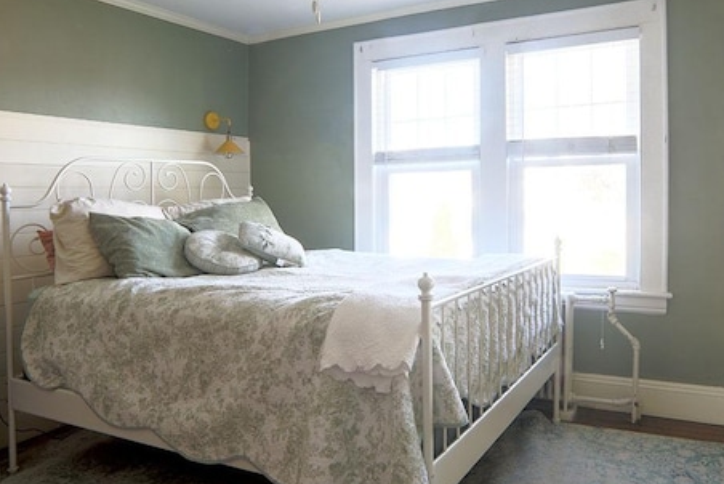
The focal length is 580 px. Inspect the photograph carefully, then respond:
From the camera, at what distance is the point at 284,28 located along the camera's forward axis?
411cm

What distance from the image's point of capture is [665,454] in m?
2.57

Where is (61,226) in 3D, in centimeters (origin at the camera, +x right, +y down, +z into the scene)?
(-135, -8, 278)

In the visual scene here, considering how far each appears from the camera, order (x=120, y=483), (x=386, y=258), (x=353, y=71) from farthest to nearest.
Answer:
(x=353, y=71)
(x=386, y=258)
(x=120, y=483)

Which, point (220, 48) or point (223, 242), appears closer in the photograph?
point (223, 242)

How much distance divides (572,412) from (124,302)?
2239 millimetres

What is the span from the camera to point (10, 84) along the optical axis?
10.2 feet

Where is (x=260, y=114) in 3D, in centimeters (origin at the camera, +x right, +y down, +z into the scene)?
(-75, -96, 437)

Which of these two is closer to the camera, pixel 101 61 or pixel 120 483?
pixel 120 483

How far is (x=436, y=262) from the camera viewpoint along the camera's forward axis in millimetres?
2989

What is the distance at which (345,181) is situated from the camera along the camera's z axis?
4017 millimetres

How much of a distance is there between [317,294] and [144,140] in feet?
7.28

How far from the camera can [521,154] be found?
3.32 meters

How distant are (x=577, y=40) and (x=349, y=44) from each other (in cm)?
154

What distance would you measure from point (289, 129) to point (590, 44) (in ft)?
7.08

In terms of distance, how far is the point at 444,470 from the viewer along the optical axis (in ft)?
5.86

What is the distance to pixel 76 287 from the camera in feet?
8.63

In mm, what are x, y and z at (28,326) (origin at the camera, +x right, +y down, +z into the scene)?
(-1440, 357, 2703)

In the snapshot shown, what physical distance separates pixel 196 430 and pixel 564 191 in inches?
89.1

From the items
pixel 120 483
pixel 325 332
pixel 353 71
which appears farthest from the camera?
pixel 353 71

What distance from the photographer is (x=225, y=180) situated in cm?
424

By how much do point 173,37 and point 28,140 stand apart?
1.17 meters
